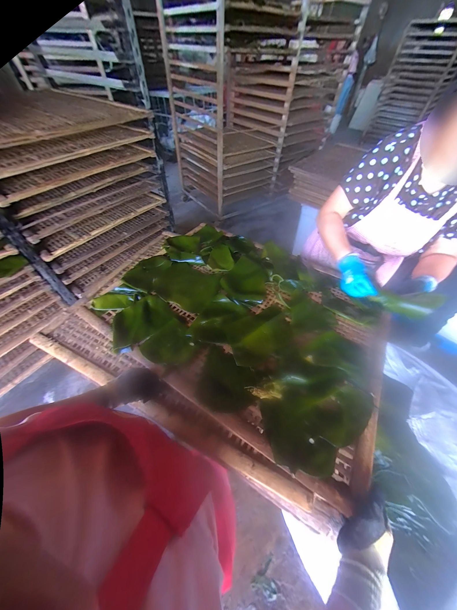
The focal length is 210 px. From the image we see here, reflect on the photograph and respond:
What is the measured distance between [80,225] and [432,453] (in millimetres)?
1956

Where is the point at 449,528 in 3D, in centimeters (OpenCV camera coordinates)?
(82.9, 83.7, 77.1)

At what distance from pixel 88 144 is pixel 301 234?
5.121 ft

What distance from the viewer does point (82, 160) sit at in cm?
97.4

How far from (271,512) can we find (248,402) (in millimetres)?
955

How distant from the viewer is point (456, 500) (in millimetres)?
775

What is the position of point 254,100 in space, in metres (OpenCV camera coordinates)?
(0.258, -2.040, 2.052)

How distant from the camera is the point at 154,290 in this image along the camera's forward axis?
2.623 ft

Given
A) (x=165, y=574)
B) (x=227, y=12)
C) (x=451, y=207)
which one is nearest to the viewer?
(x=165, y=574)

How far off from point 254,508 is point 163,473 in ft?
3.80

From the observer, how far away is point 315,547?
97.2 centimetres

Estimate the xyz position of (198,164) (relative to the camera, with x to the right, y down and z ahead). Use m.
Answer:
(-0.341, -1.600, 2.349)

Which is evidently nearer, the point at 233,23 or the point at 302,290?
the point at 302,290

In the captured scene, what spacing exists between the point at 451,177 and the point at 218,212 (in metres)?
2.03

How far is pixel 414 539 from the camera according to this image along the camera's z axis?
82.6 centimetres

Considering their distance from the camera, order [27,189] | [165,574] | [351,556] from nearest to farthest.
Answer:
[165,574]
[351,556]
[27,189]

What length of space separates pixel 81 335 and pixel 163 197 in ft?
3.40

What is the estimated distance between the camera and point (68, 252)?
3.402ft

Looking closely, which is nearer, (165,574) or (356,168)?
(165,574)

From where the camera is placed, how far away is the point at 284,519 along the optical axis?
40.70 inches

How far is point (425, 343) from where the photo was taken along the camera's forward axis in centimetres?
143.3

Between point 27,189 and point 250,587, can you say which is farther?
point 250,587

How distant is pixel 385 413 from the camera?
106.5cm
